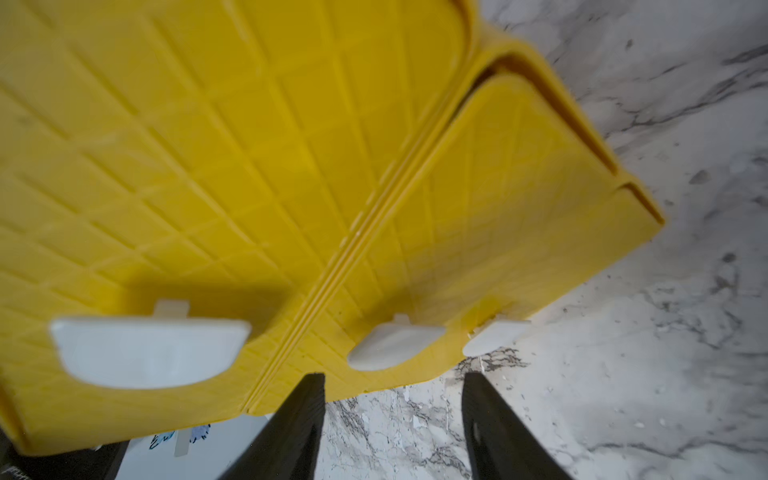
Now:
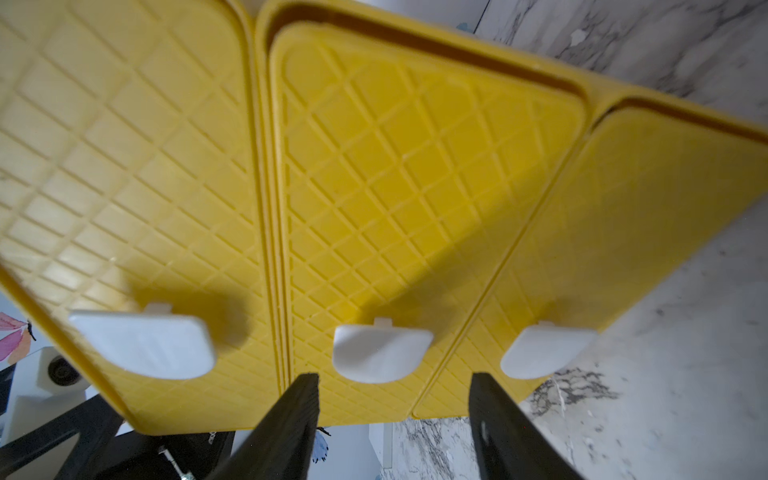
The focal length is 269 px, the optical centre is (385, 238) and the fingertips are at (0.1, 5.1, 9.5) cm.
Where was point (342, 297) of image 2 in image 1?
[381, 296]
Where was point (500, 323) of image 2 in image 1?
[470, 316]
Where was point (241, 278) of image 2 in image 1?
[299, 277]
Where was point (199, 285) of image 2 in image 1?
[245, 282]
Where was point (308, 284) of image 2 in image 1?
[358, 285]
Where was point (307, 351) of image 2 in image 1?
[313, 344]
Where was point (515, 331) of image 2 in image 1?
[478, 321]
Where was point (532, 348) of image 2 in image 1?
[491, 336]
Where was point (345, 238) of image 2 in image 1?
[421, 250]
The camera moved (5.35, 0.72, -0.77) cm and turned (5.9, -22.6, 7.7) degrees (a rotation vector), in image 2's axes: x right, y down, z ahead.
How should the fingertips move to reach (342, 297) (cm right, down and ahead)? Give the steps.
In image 1: (381, 296)
Lens distortion: small
Corrected for the turn = (381, 296) rotated by (-5.9, 22.6, -7.7) degrees = (505, 325)
Shift in x = 505 - 342 = 163 px
Pixels from centre = 505 - 385 = 120 px
Depth = (focal length * move right - pixels from centre * move ahead) / shift = (269 * 5.35 - 120 * (-0.77)) / 163 = (1439.15 - (-92.4)) / 163 = 1531.55 / 163 = 9.4 cm
Right of the camera: about -1.5 cm
Down from the camera: about 1.9 cm
Offset = (right, down, depth) - fingertips = (-1.5, 1.9, 9.4) - (0.1, 5.1, 9.5) = (-1.6, -3.2, -0.1) cm
Between the fingers? no
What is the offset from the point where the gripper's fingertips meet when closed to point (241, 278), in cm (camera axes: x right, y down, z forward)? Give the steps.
In image 1: (299, 277)
Lens distortion: small
Corrected for the turn = (299, 277) rotated by (-5.9, 22.6, -7.7) degrees = (415, 308)
Shift in x = 415 - 241 = 174 px
Pixels from centre = 415 - 385 = 30 px
Depth = (focal length * move right - pixels from centre * move ahead) / shift = (269 * 5.35 - 30 * (-0.77)) / 174 = (1439.15 - (-23.1)) / 174 = 1462.25 / 174 = 8.4 cm
Right of the camera = (x - centre x) * depth / focal length = (241 - 385) * 8.4 / 269 = -4.5 cm
Down from the camera = (y - centre y) * depth / focal length = (278 - 238) * 8.4 / 269 = 1.2 cm
Offset = (right, down, depth) - fingertips = (-4.5, 1.2, 8.4) - (0.1, 5.1, 9.5) = (-4.6, -3.9, -1.1) cm
Between the fingers? no
